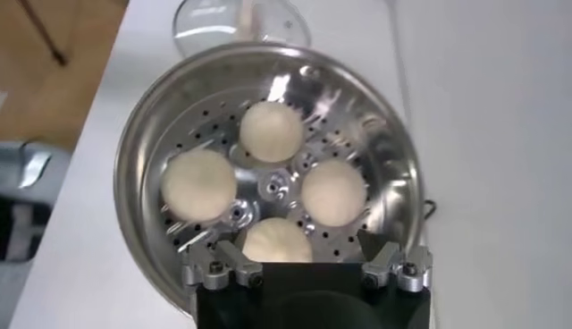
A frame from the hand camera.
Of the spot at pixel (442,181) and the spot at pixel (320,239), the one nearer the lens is the spot at pixel (320,239).
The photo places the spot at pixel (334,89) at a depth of 15.1 inches.
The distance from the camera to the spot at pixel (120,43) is 22.8 inches.
